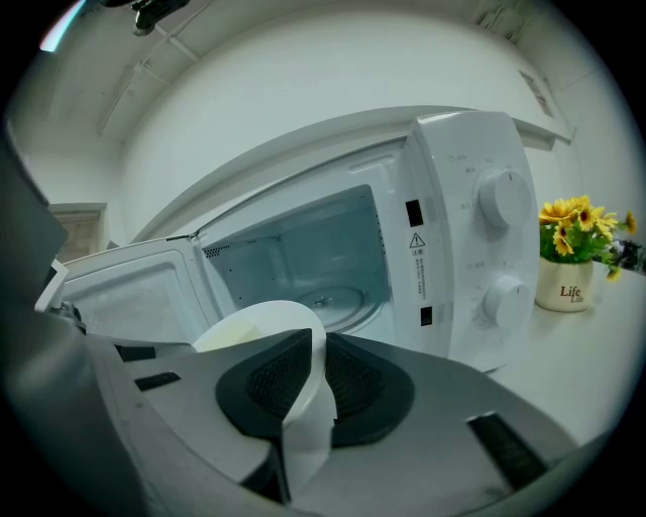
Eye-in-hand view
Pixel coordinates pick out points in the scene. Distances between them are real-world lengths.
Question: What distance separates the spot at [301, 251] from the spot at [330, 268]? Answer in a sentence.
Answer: That's roughly 103 mm.

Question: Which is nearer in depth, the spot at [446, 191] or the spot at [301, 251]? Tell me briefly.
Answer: The spot at [446, 191], I think.

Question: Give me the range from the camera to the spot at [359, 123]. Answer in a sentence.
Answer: It's about 635 mm away.

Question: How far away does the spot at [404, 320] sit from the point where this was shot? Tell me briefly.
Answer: Roughly 143 mm.

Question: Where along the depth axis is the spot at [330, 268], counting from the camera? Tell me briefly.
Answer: Close to 449 mm.

